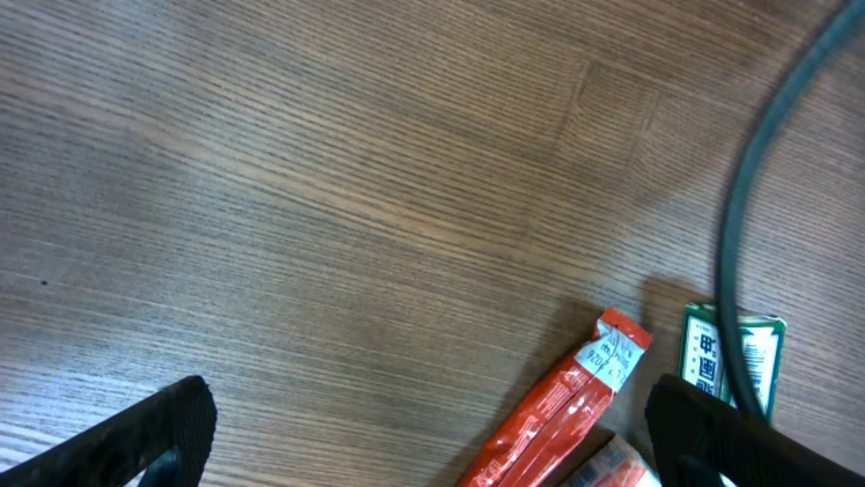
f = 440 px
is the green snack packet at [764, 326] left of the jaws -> no
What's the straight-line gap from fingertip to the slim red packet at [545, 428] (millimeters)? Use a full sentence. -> The slim red packet at [545, 428] is located 125 millimeters from the end effector's fingertips.
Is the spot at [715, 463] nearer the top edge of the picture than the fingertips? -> No.
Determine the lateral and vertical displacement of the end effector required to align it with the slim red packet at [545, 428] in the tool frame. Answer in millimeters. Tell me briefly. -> You'd move 51 millimeters to the right and 89 millimeters down.
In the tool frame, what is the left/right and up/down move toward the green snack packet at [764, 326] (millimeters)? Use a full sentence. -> Move the gripper 143 millimeters to the right and 42 millimeters down.
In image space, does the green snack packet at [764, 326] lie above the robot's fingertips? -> Yes.
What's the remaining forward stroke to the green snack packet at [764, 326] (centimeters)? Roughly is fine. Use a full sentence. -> Along the tool axis, the green snack packet at [764, 326] sits beyond the tool tip by 8 centimeters.
